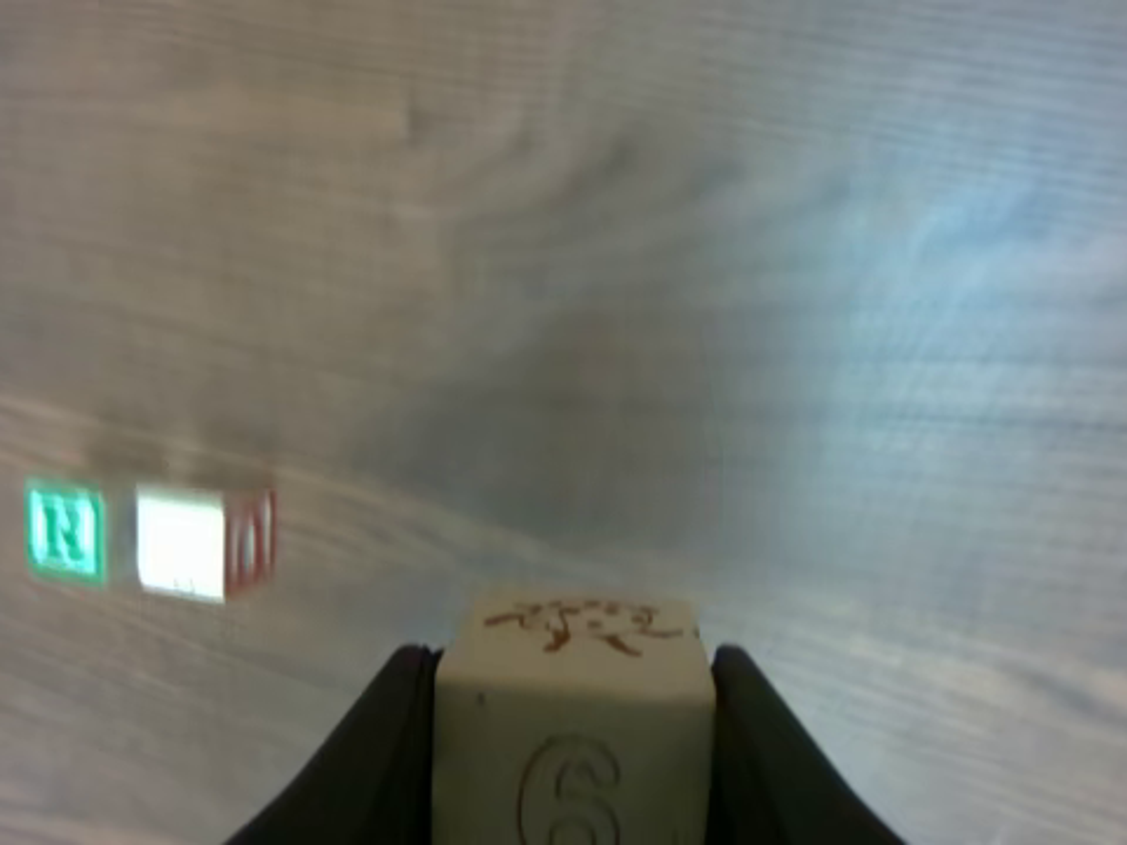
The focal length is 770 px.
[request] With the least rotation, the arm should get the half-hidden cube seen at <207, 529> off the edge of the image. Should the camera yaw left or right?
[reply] Right
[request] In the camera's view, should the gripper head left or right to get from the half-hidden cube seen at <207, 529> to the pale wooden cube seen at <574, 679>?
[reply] Right
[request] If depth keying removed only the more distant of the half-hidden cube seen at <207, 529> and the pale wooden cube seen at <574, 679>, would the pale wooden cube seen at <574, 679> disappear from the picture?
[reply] No
